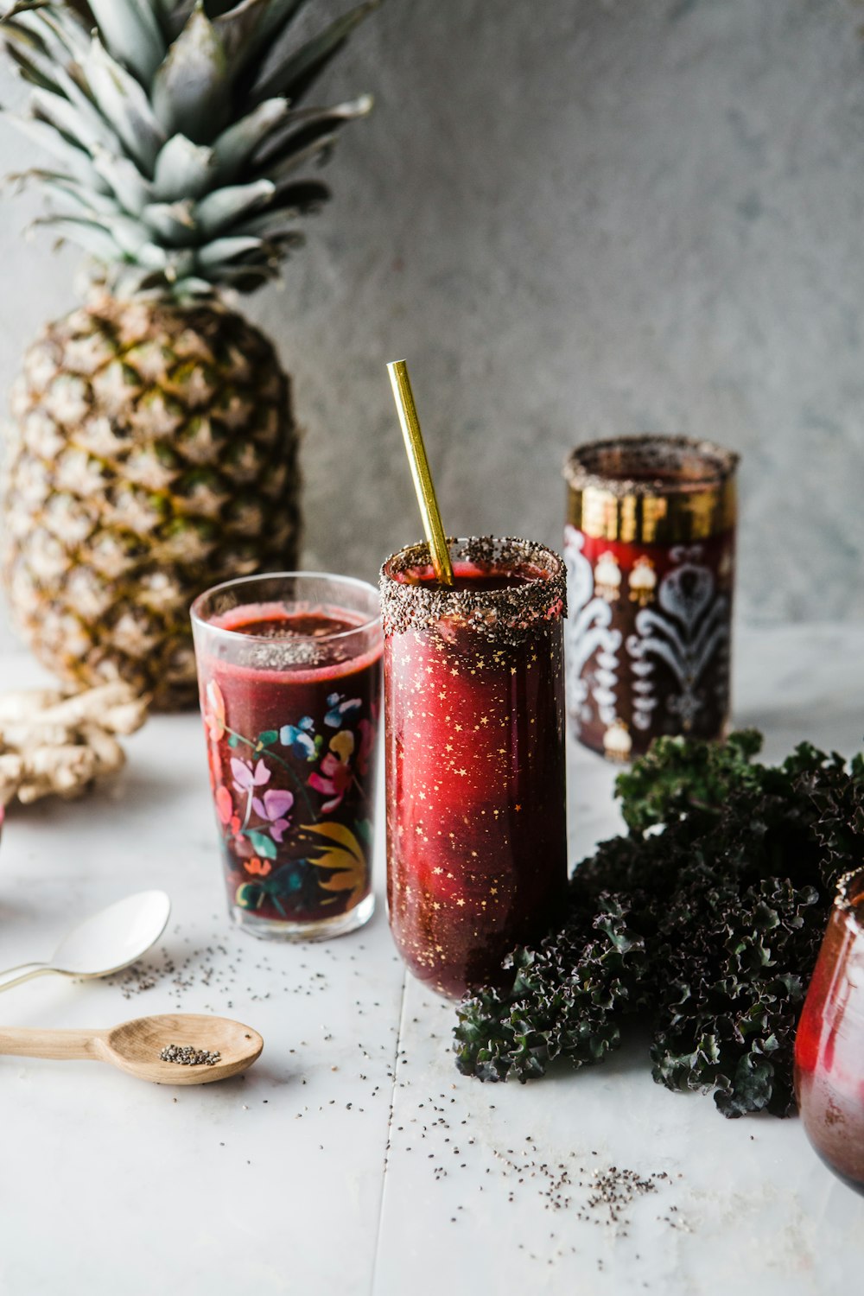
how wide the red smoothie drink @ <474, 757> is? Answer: 2.2 inches.
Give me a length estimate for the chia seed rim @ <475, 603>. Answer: 2.3 inches.
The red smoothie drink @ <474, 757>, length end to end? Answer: 5.9 inches.
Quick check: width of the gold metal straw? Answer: 0.2 inches.
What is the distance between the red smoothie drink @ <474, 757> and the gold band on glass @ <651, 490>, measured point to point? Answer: 7.9 inches.
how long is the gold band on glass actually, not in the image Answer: 2.7 inches.
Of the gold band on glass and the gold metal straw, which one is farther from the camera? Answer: The gold band on glass.
